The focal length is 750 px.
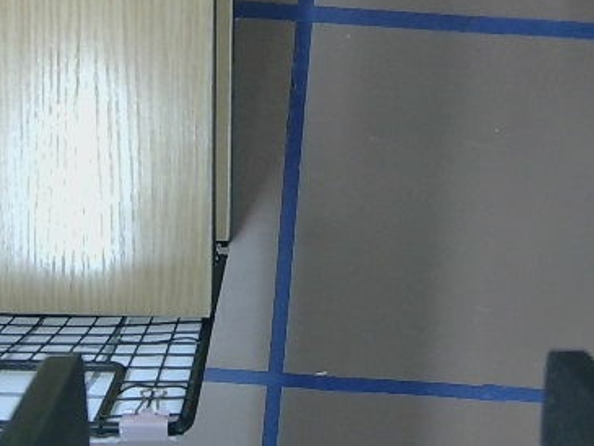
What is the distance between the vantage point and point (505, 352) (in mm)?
498

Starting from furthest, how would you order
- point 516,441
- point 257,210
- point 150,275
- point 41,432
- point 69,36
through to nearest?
point 516,441 > point 257,210 > point 150,275 > point 69,36 > point 41,432

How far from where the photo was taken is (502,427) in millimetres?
506

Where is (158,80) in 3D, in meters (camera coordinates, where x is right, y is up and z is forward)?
(-0.077, 0.079, 0.412)

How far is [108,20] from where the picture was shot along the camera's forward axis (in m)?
0.400

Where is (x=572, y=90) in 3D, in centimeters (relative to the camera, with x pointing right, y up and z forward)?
(16.9, 8.2, 47.1)

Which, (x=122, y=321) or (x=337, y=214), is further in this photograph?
(x=337, y=214)

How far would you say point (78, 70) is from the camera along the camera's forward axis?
402mm

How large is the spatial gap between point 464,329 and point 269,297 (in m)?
0.127

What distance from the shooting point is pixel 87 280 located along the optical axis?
0.430 metres

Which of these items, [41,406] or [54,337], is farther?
[54,337]

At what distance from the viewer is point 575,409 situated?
0.132 metres

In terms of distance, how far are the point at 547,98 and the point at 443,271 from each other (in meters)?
0.125

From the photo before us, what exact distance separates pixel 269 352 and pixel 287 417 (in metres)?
0.046

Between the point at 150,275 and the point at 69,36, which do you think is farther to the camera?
the point at 150,275

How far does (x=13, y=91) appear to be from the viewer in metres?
0.401

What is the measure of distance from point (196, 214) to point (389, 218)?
0.127 metres

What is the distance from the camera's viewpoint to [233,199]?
0.469m

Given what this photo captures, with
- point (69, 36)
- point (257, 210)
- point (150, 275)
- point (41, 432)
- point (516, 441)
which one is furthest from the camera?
point (516, 441)

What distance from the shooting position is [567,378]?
0.443 feet

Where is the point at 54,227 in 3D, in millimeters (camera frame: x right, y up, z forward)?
(-137, -2, 419)

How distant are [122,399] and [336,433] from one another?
0.636ft
